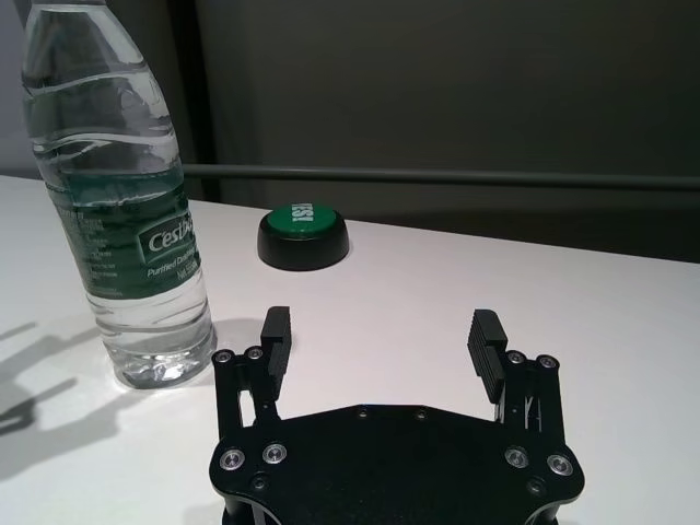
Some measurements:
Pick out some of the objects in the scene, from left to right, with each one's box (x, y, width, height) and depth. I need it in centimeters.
- clear plastic water bottle: [22, 0, 193, 388]; 18.5 cm
- green and black button: [257, 203, 92, 68]; 36.7 cm

